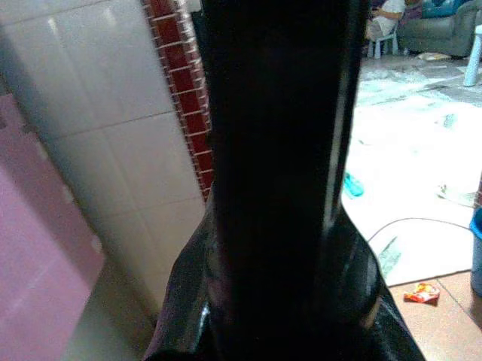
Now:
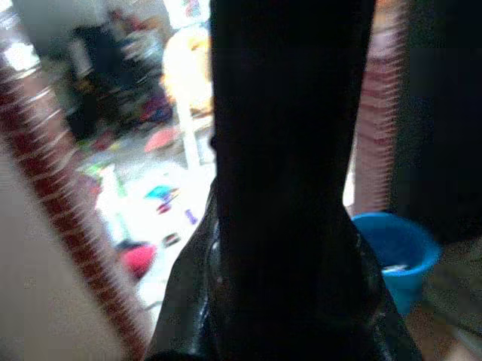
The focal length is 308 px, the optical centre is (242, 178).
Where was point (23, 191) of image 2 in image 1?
[181, 145]
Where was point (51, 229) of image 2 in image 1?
[198, 182]
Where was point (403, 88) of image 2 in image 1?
out of view
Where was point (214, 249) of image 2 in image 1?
on the gripper
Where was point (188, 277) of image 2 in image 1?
on the gripper
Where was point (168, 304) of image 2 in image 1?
on the gripper
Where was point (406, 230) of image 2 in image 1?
out of view
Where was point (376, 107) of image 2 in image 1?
out of view
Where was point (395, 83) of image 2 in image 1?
out of view
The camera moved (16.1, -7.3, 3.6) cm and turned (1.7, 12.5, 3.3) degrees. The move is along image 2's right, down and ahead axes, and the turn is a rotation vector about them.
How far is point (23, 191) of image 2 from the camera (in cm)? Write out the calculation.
Match in image 1: (181, 145)
Lens distortion: small
With the camera's turn undone = (181, 145) rotated by (-1.7, -12.5, -3.3) degrees = (105, 158)
Disparity in x = 105 − 23 = 82 px
Pixels from centre = 105 − 242 = -137 px
Depth = (focal length × move right − pixels from centre × move ahead) ÷ disparity = (308 × 16.1 − (-137) × 3.6) ÷ 82 = (4958.8 − (-493.2)) ÷ 82 = 5452 ÷ 82 = 66.5 cm
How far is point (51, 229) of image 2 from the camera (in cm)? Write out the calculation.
Match in image 1: (198, 182)
Lens distortion: small
With the camera's turn undone = (198, 182) rotated by (-1.7, -12.5, -3.3) degrees = (127, 196)
Disparity in x = 127 − 51 = 76 px
Pixels from centre = 127 − 242 = -115 px
Depth = (focal length × move right − pixels from centre × move ahead) ÷ disparity = (308 × 16.1 − (-115) × 3.6) ÷ 76 = (4958.8 − (-414)) ÷ 76 = 5372.8 ÷ 76 = 70.7 cm
